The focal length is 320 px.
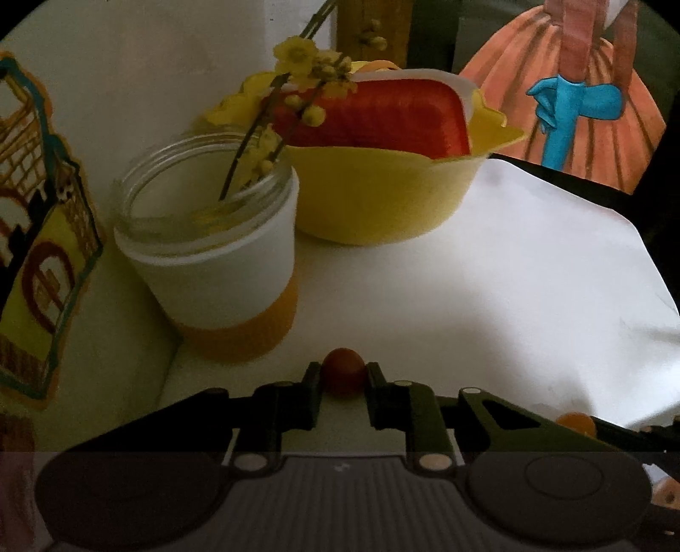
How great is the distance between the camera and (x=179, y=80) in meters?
0.133

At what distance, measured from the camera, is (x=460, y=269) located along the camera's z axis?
0.738 feet

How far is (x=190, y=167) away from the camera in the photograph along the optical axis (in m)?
0.122

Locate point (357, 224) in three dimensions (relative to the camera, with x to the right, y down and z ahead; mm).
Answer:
(9, -43, 192)

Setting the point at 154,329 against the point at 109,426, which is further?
the point at 154,329

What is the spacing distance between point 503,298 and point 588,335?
0.082 meters

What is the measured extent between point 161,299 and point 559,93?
699 millimetres

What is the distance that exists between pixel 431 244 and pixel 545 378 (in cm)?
13.3

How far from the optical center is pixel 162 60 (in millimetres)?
112

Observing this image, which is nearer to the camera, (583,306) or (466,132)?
(466,132)

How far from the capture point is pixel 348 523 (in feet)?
0.136

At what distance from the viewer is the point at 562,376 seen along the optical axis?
17.0 centimetres

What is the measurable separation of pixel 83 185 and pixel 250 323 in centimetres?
9.9

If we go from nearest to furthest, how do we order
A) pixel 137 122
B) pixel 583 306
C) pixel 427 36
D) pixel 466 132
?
pixel 137 122, pixel 466 132, pixel 583 306, pixel 427 36

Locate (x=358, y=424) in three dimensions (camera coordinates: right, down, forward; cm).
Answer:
(0.8, 6.9, 15.5)

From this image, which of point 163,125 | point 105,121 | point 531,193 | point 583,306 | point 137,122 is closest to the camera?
point 105,121

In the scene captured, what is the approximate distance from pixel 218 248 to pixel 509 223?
0.265 metres

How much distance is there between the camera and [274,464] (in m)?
0.058

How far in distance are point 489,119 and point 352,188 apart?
142mm

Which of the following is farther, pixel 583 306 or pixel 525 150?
pixel 525 150

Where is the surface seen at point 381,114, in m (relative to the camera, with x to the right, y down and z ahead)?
(0.023, -0.105, 0.164)

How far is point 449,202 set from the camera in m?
0.195

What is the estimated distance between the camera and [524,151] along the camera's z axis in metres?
0.534
